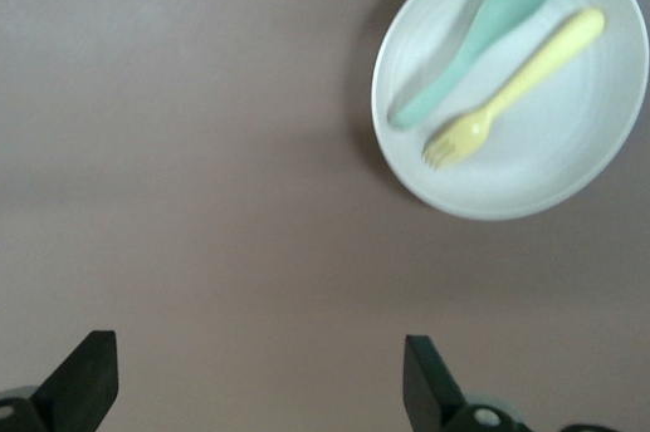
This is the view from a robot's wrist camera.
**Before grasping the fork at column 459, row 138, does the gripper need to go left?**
No

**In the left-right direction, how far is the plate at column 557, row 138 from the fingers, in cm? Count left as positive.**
-22.0

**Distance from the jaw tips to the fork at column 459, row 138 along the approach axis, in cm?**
21.5

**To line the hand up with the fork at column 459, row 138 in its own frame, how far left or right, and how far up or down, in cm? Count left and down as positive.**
(-13.8, -7.4)

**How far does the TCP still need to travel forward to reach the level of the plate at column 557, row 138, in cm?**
22.6

